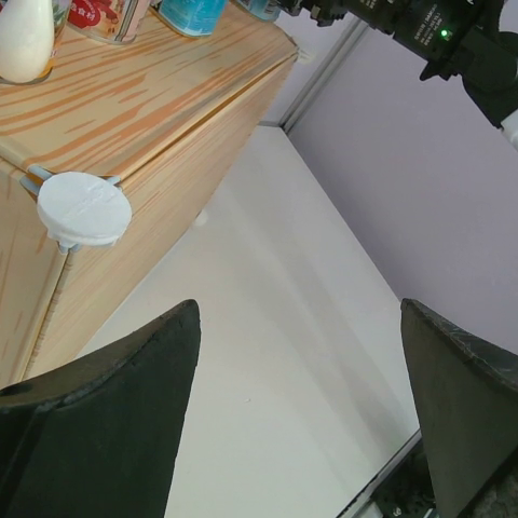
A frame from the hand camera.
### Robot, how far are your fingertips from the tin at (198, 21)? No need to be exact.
30 centimeters

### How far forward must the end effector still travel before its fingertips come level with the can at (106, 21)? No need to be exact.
21 centimeters

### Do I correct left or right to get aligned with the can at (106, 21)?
left

